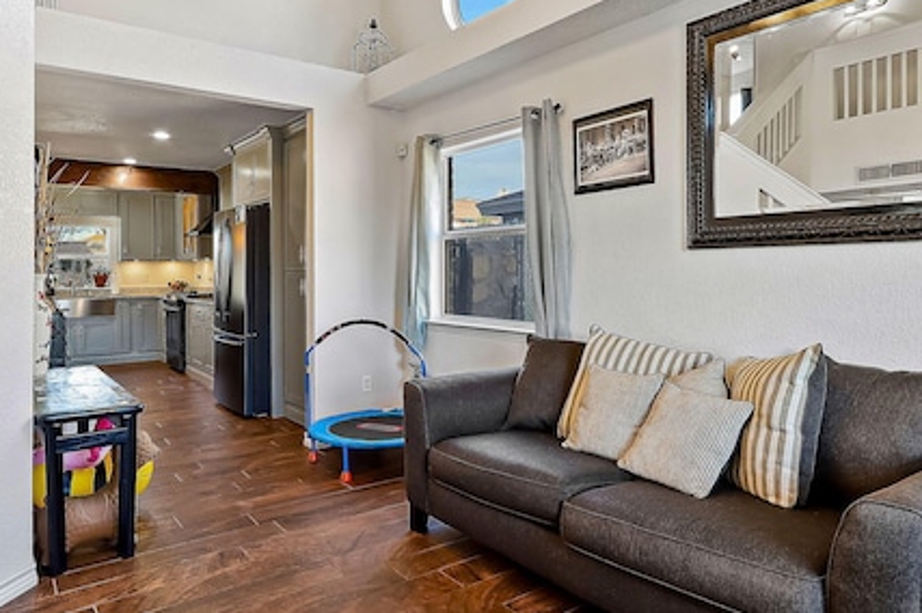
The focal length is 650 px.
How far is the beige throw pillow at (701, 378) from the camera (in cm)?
251.8
